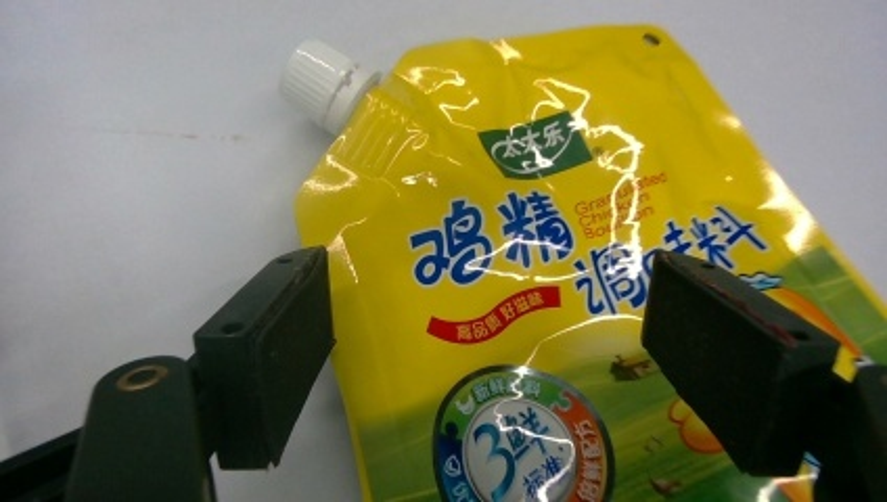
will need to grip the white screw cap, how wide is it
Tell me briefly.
Probably around 2.2 centimetres.

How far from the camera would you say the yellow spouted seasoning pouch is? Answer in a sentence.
I'd say 12.7 centimetres.

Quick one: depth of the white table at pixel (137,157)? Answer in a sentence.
It's roughly 13.3 centimetres from the lens.

